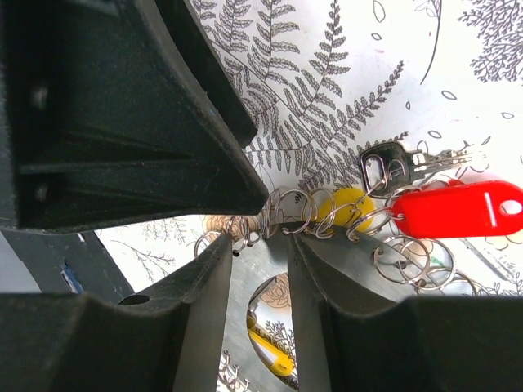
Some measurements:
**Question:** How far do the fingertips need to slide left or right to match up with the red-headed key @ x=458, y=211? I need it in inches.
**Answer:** 3.1 inches to the right

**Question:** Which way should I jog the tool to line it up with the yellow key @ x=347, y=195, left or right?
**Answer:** right

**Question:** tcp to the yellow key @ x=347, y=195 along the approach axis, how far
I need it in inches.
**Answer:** approx. 0.7 inches

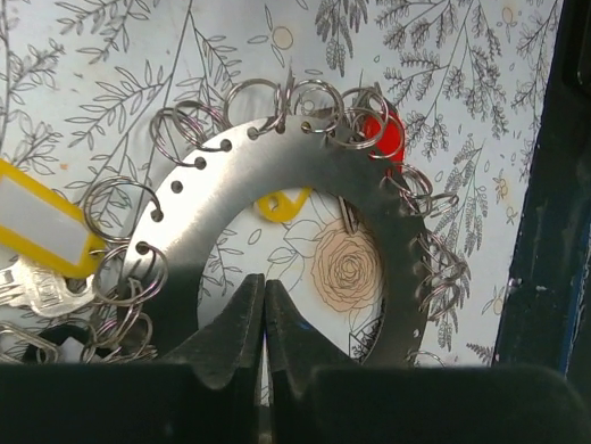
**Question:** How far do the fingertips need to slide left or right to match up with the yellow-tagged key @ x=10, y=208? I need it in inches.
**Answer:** 2.8 inches to the left

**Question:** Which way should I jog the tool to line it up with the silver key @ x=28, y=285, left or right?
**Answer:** left

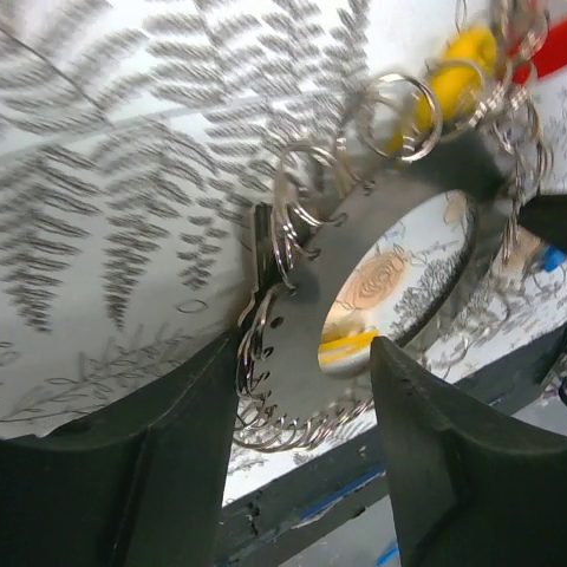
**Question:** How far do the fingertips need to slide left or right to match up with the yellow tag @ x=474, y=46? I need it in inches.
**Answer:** 1.9 inches to the right

